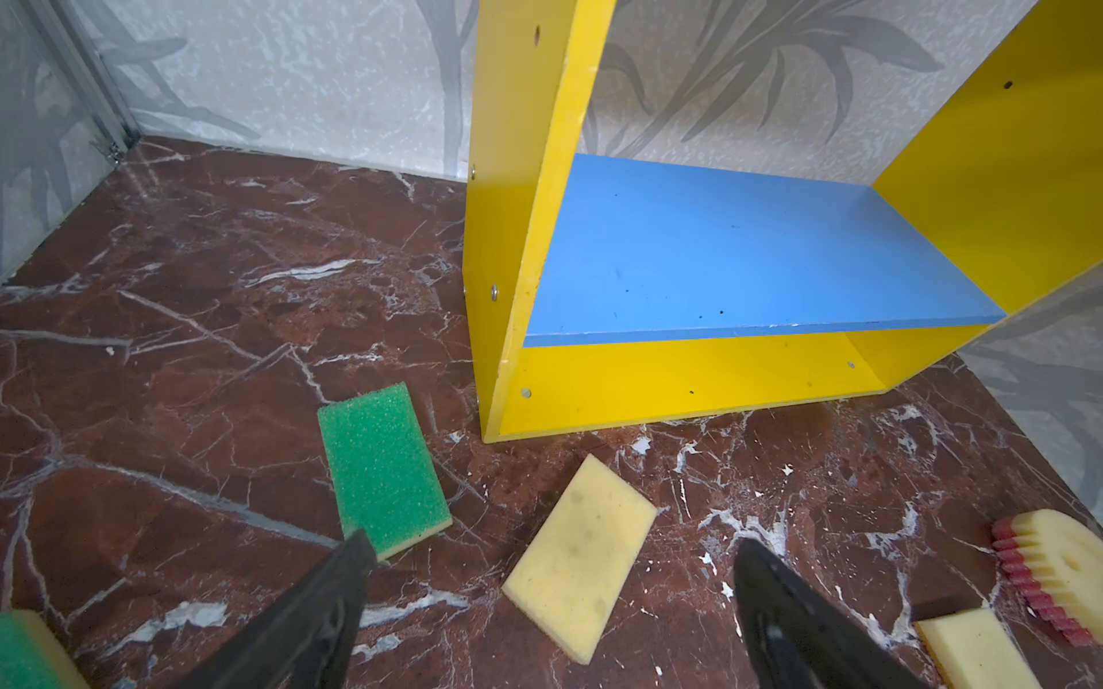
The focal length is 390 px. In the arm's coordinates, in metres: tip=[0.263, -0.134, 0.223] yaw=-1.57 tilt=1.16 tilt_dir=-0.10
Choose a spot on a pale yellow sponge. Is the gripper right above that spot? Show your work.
Pale yellow sponge: pixel (565, 582)
Where the gripper would land: (466, 641)
Offset right in the picture ≈ 0.062 m
Offset up in the picture ≈ 0.031 m
Picture right, in the arm's axes = (cos(yaw), sin(yaw)) = (cos(-1.57), sin(-1.57)) = (0.001, -1.000)
Picture up, in the arm's axes = (-sin(yaw), cos(yaw)) = (1.000, 0.001)
Move = offset right × picture right + offset up × picture up = 0.062 × (0.001, -1.000) + 0.031 × (1.000, 0.001) = (0.031, -0.062) m
New position = tip + move = (0.263, -0.134) + (0.031, -0.062) = (0.294, -0.196) m
Distance to move = √(0.031² + (-0.062)²) = 0.069 m
Lined up (within 0.02 m)? 0.069 ≥ 0.02, so no
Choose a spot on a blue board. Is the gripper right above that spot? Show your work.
Blue board: pixel (687, 252)
Where the gripper would land: (466, 641)
Offset right in the picture ≈ 0.135 m
Offset up in the picture ≈ 0.233 m
Picture right, in the arm's axes = (cos(yaw), sin(yaw)) = (cos(-1.57), sin(-1.57)) = (0.001, -1.000)
Picture up, in the arm's axes = (-sin(yaw), cos(yaw)) = (1.000, 0.001)
Move = offset right × picture right + offset up × picture up = 0.135 × (0.001, -1.000) + 0.233 × (1.000, 0.001) = (0.233, -0.135) m
New position = tip + move = (0.263, -0.134) + (0.233, -0.135) = (0.496, -0.269) m
Distance to move = √(0.233² + (-0.135)²) = 0.269 m
Lined up (within 0.02 m)? 0.269 ≥ 0.02, so no
